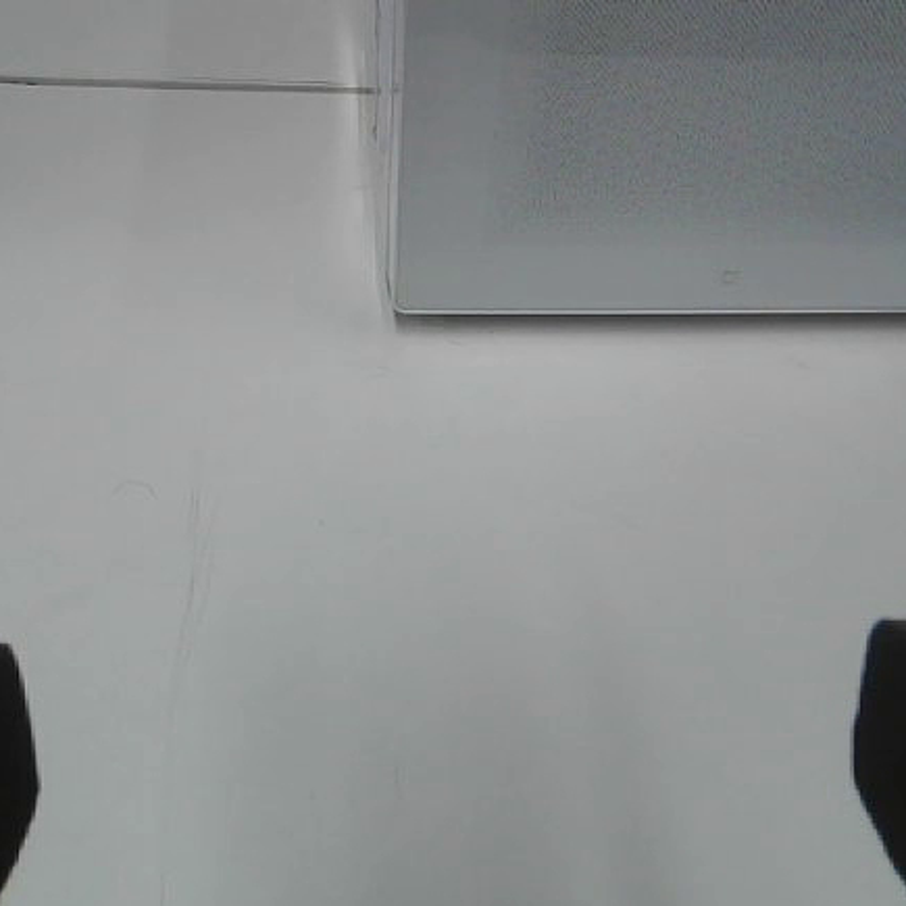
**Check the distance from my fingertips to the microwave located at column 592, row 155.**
386 millimeters in a straight line.

